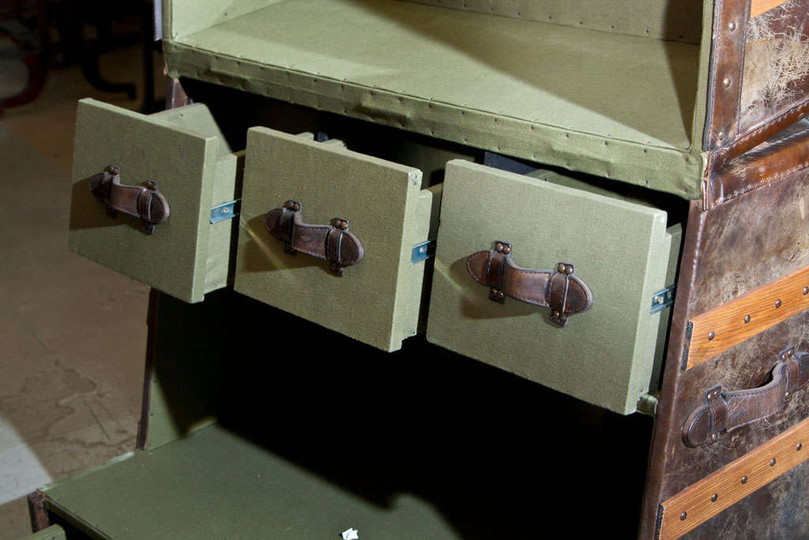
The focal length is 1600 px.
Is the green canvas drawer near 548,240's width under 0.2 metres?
no

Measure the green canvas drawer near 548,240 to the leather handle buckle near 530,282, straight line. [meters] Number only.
0.05

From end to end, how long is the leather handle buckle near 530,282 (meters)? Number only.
0.13

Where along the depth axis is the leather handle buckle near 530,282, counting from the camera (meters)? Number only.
1.59

